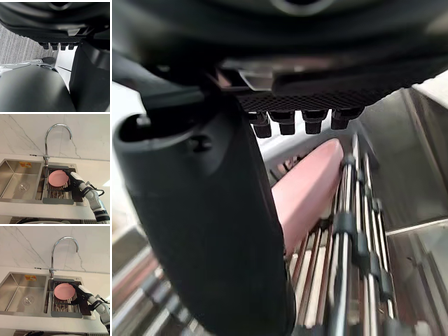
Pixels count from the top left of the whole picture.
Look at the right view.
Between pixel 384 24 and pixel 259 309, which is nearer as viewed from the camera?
pixel 384 24

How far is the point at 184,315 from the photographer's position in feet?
0.741

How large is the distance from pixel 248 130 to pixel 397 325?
101 mm

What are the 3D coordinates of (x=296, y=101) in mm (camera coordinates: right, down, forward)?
(6, -24, 78)

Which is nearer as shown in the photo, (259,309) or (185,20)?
(185,20)

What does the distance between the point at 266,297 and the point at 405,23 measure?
83 mm

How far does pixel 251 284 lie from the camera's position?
2.60 inches

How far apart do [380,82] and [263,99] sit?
0.039m

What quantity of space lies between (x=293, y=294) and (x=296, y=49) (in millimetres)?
91

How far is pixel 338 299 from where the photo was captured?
0.306 feet

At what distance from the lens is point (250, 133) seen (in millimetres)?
65

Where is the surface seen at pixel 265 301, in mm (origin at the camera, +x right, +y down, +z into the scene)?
(-5, 45, 71)

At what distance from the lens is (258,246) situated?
0.064 meters

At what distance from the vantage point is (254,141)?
6.7 centimetres

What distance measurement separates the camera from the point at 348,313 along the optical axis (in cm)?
8.8

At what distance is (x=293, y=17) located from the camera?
0.040 meters

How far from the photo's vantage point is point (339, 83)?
0.194 feet

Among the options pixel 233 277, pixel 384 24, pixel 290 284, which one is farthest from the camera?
pixel 290 284

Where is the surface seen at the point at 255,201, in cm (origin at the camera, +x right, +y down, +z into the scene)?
(-0.7, 1.0, 6.1)

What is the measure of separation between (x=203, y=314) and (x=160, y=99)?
0.203ft

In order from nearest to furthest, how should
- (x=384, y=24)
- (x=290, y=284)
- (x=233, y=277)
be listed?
(x=384, y=24) < (x=233, y=277) < (x=290, y=284)
